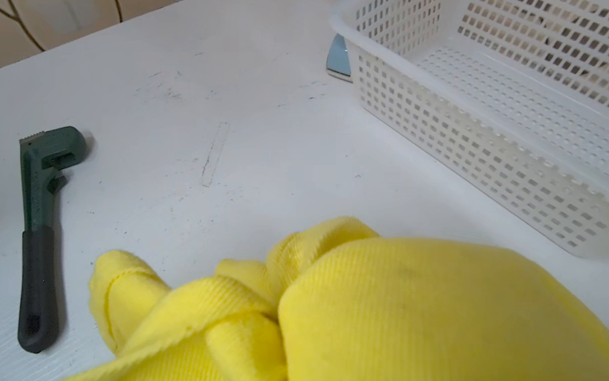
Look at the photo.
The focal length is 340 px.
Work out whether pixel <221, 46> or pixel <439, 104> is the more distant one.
pixel <221, 46>

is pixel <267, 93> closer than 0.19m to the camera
No

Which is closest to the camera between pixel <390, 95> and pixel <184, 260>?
pixel <184, 260>

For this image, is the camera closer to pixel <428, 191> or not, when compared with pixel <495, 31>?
Yes

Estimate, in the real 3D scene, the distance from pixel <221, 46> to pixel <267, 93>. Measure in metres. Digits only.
0.118

